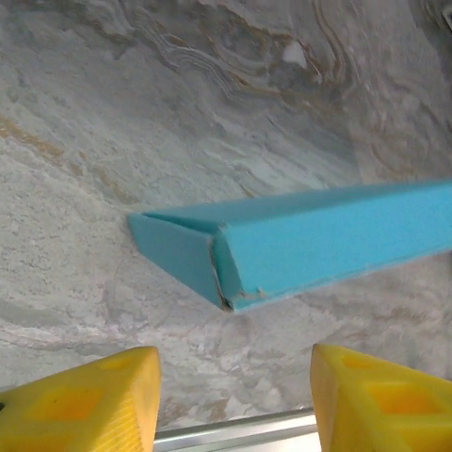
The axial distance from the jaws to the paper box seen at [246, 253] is 4 cm.
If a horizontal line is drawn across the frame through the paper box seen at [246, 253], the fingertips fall below it.
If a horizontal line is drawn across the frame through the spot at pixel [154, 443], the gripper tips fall above it.
